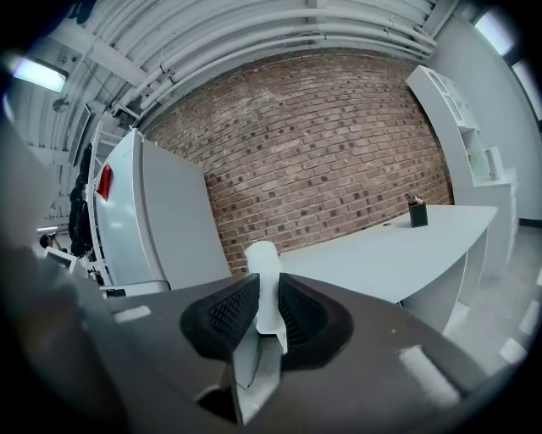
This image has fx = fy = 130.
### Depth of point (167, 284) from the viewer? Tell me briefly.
Judging by eye, point (167, 284) is 14.1 inches from the camera.

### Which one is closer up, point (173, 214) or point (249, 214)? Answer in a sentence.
Between point (173, 214) and point (249, 214), the one that comes first in depth is point (173, 214).

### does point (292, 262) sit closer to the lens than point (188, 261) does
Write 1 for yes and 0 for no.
0

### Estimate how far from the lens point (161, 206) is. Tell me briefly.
The z-distance from the camera to point (161, 206) is 17.3 inches.

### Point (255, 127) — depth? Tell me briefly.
The depth of point (255, 127) is 33.7 inches.

